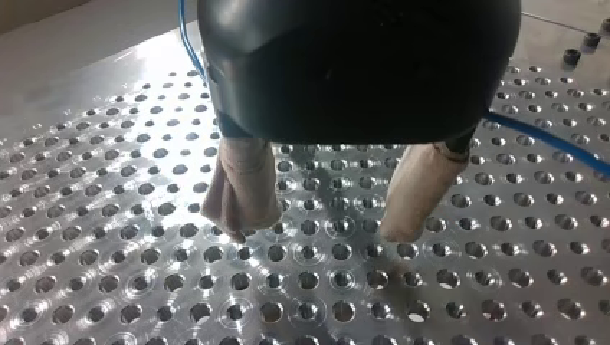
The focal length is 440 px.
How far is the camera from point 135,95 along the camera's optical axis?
0.291 m

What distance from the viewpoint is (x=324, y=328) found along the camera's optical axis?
16.6 centimetres

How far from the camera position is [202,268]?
0.190 meters

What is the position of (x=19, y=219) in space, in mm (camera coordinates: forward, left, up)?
(217, 144, -16)

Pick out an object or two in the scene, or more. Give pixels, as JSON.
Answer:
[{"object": "blue cable", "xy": [547, 140]}]

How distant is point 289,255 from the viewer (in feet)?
0.629

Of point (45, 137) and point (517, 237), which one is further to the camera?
point (45, 137)

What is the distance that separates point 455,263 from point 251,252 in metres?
0.088

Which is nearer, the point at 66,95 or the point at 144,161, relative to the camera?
the point at 144,161

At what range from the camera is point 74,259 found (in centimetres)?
19.8

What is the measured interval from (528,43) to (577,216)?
0.161 metres

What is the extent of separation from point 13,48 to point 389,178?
330 millimetres

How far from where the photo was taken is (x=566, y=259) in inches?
7.13

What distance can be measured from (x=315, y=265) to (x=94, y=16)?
337 millimetres

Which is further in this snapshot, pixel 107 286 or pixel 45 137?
pixel 45 137

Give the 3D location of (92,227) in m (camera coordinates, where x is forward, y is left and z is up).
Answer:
(0.211, 0.104, -0.020)

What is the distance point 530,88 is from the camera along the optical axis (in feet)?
0.882

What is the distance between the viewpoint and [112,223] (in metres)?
0.212
